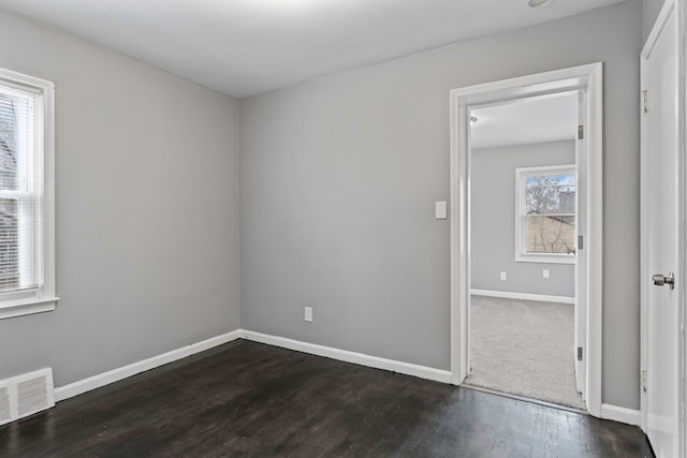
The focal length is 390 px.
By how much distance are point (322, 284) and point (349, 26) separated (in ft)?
6.71

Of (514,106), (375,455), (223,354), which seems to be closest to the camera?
(375,455)

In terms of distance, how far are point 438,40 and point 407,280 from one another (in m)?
1.75

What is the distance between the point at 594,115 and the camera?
7.67ft

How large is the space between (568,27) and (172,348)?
3.73 meters

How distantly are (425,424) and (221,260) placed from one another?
7.91ft

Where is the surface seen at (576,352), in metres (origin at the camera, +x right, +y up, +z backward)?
(1.59, -0.84, -2.67)

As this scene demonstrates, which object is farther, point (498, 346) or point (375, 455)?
point (498, 346)

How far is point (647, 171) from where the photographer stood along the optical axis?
210cm

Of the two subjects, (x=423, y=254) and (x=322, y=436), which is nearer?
(x=322, y=436)

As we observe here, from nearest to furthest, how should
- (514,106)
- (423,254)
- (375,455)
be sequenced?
(375,455), (423,254), (514,106)

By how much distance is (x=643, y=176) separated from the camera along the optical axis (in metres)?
2.15

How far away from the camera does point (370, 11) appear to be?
2.38 metres

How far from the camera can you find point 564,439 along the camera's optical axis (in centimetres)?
212

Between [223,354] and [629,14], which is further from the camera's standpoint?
[223,354]

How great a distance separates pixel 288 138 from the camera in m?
3.64

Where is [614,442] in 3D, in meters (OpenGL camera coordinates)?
(1.44, -1.13, -2.08)

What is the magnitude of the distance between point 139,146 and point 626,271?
3450 millimetres

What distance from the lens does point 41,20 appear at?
2453 mm

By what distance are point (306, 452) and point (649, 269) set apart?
2.02m

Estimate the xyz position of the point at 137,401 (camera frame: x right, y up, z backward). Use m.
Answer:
(-1.34, -1.13, -2.57)

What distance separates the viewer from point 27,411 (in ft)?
7.75

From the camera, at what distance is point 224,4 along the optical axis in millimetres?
2305
